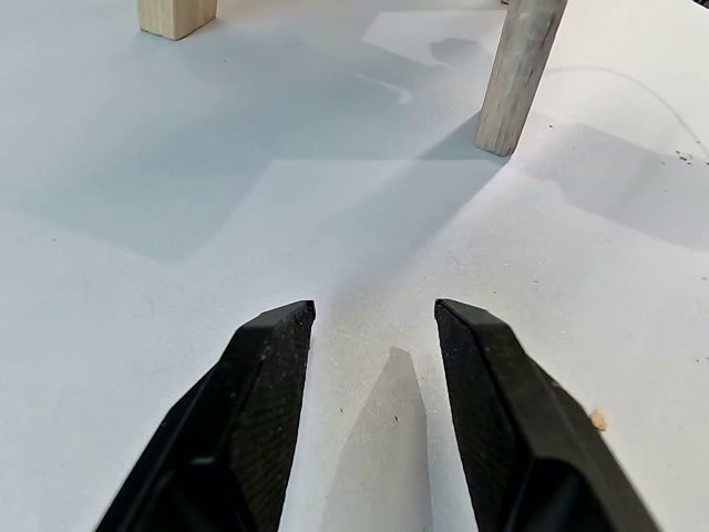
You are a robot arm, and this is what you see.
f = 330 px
Operator: Check whether point x=85, y=495 lies at a greater depth than point x=371, y=38.
[1] Yes
[2] No
Robot: [2] No
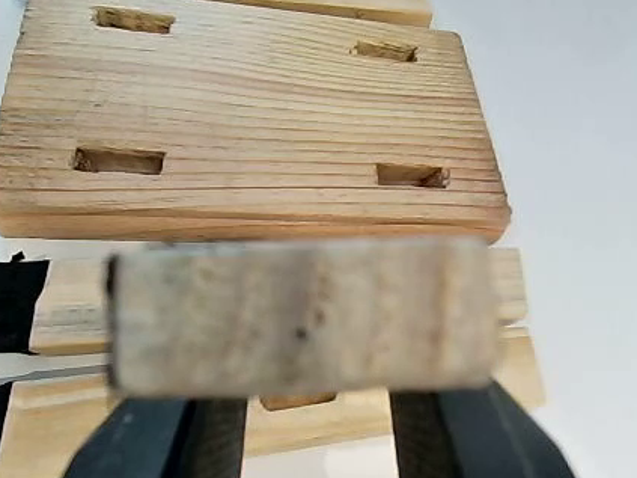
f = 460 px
Operator: Check whether point x=312, y=312 lies at a greater depth than point x=107, y=5.
[1] Yes
[2] No
Robot: [2] No
